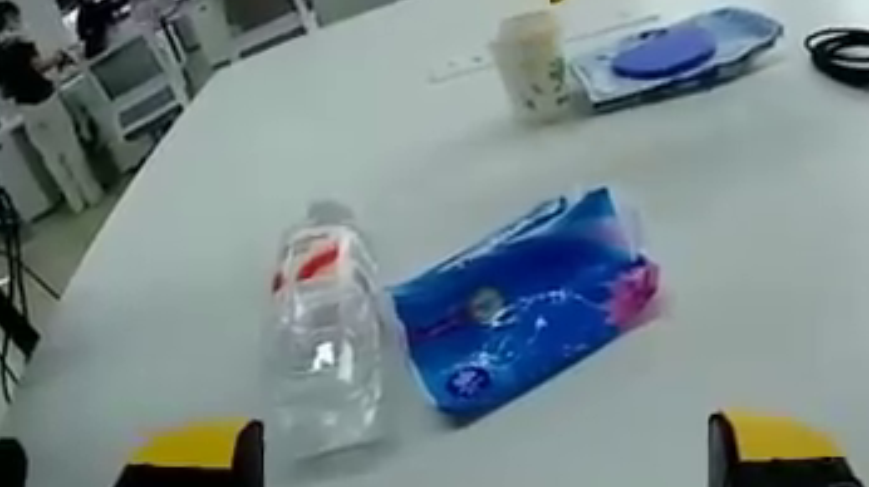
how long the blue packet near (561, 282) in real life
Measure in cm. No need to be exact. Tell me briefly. Estimated 13 centimeters.
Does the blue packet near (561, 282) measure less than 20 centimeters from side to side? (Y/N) Y
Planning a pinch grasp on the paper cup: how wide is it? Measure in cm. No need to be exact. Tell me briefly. Roughly 5 centimeters.
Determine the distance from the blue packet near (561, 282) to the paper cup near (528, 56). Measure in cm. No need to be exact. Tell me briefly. ~21 centimeters
